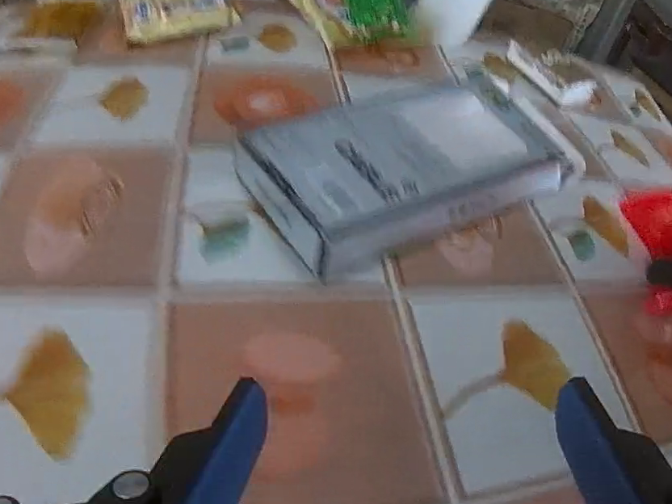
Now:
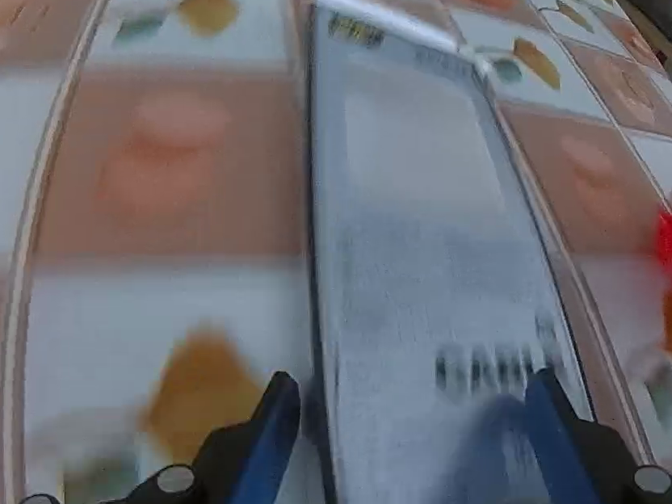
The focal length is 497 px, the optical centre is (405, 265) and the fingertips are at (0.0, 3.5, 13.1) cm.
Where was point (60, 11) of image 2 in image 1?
[133, 206]
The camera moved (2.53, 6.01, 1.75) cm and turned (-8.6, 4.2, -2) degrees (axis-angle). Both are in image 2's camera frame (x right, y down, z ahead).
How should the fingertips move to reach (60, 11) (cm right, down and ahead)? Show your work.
In image 1: (133, 206)
Lens distortion: too large to triangulate
Estimated depth: about 17.2 cm
Right of the camera: about -16.5 cm
Down from the camera: about -12.2 cm
Offset = (right, down, depth) - fingertips = (-16.5, -12.2, 17.2) - (0.0, 3.5, 13.1) = (-16.5, -15.7, 4.1) cm
Would closing now pinch that exact spot? no
